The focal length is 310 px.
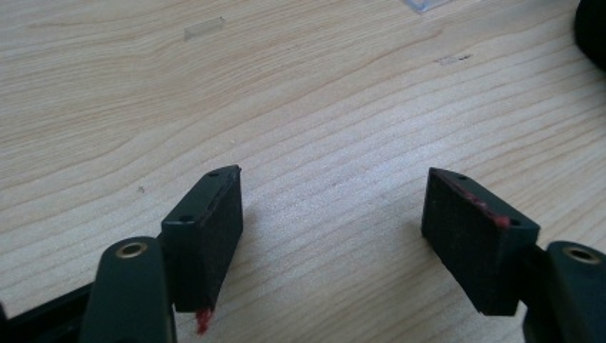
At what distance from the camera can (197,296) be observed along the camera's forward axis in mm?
75

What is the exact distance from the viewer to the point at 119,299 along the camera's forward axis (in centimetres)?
5.5

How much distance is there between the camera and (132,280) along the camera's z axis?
0.059m

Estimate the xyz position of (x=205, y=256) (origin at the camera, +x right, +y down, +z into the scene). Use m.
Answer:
(-0.023, 0.020, 0.074)

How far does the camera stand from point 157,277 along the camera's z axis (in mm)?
61

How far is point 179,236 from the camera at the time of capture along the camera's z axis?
0.234ft

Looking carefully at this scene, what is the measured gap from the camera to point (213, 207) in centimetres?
7.9

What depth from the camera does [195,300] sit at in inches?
2.97

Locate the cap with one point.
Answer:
[593, 32]

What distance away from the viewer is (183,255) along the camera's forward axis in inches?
2.86

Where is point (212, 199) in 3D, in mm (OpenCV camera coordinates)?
(-24, 7, 82)
